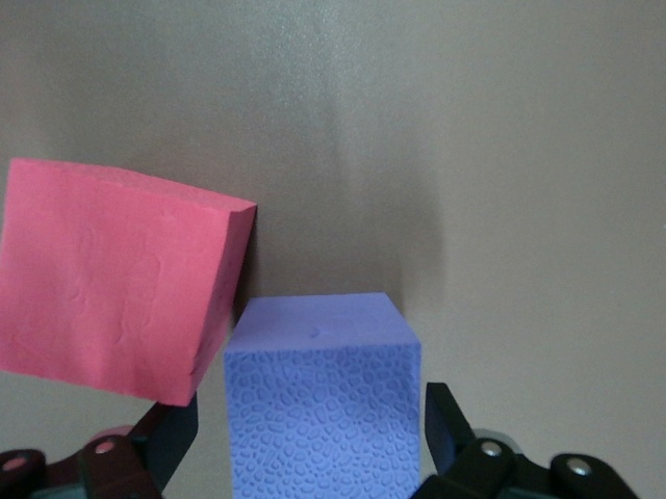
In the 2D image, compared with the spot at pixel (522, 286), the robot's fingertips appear lower.
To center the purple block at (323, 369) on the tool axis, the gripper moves 0.6 cm right and 3.0 cm up.
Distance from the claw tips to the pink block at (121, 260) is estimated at 9.4 cm.
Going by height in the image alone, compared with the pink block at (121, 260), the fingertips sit lower.
